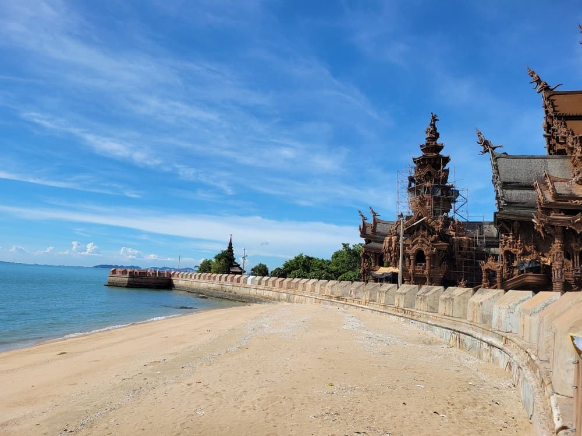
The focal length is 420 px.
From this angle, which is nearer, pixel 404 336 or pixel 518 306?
pixel 518 306

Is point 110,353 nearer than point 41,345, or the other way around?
point 110,353

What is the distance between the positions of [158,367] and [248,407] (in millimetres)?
4371

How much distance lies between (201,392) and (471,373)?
559 cm

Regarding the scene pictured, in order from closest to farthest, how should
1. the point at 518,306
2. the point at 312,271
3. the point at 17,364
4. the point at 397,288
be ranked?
1. the point at 518,306
2. the point at 17,364
3. the point at 397,288
4. the point at 312,271

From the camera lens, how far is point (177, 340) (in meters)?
15.5

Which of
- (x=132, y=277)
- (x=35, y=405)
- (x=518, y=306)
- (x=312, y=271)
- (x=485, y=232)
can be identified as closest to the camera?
(x=35, y=405)

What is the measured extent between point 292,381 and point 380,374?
6.14ft

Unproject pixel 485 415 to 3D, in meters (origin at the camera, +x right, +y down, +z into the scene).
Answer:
(2.93, 2.98, 6.33)

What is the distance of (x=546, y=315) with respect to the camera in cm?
625

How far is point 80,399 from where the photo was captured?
7941 millimetres

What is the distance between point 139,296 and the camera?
56219 mm

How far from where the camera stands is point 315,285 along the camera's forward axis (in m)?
34.6

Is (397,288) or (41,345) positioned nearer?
(41,345)

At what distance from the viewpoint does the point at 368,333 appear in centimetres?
1409

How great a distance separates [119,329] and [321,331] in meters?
12.5

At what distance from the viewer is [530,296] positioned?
9.85 m

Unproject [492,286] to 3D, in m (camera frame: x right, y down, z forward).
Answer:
(16.15, 5.52, 33.59)

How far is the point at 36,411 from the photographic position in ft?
24.6

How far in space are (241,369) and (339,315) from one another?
40.5 ft

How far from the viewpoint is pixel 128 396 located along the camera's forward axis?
7660mm

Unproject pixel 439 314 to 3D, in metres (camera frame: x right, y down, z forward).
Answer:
(5.25, 3.40, 14.82)

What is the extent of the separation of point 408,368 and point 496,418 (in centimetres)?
287
